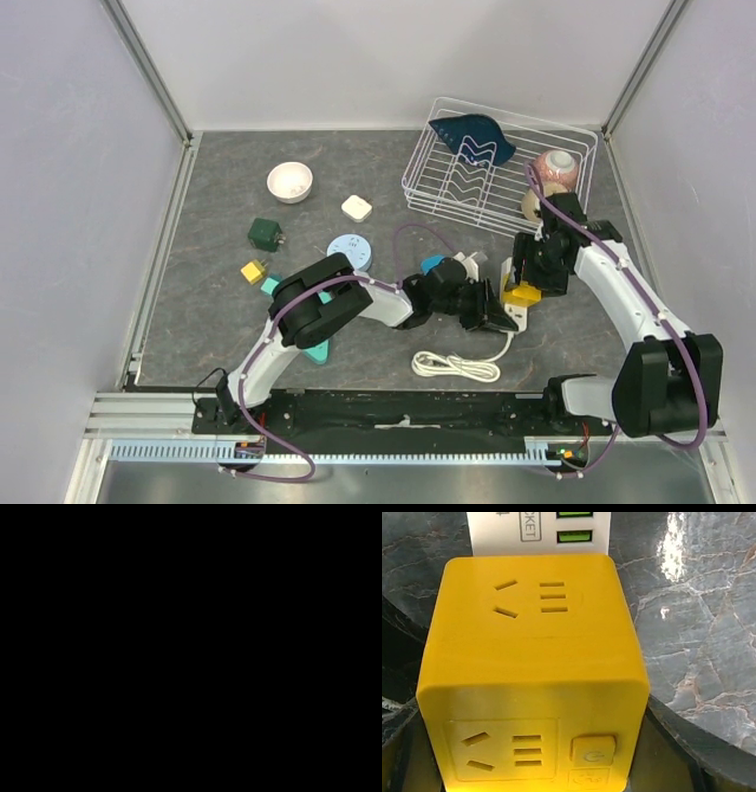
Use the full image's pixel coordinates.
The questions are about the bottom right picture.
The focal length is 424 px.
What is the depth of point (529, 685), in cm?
10.4
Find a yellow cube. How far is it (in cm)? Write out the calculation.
Position in the image: (535, 665)
Opposite edges: (418, 680), (647, 674)
Apparent size = √((647 - 418)² + (680 - 674)²) = 229 px
Actual size ≈ 5.7 cm
Depth = focal length × actual size / apparent size = 424 × 5.7 / 229 = 10.6 cm
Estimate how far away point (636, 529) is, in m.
0.197
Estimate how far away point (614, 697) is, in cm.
10.8
